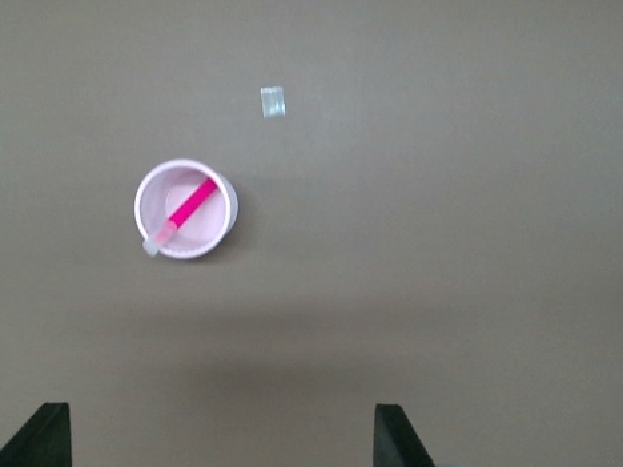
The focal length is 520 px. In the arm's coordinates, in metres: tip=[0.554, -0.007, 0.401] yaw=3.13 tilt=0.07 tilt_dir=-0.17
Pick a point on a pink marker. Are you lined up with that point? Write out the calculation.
Pink marker: at (160, 238)
Spot straight below the gripper: (273, 249)
Error right in the image: about -0.103 m
Error up in the image: about 0.023 m
Image right, in the arm's axes = (cos(yaw), sin(yaw)) = (cos(3.13), sin(3.13)) = (-1.000, 0.012)
Image up, in the arm's axes = (-sin(yaw), cos(yaw)) = (-0.012, -1.000)
Move = error right * image right + error up * image up = -0.103 * (-1.000, 0.012) + 0.023 * (-0.012, -1.000) = (0.103, -0.024) m
Target = tip + move = (0.554, -0.007) + (0.103, -0.024) = (0.657, -0.031) m
Length of the move = sqrt(0.103^2 + (-0.024)^2) = 0.106 m
Lined up (within 0.02 m)? 0.106 >= 0.02, so no
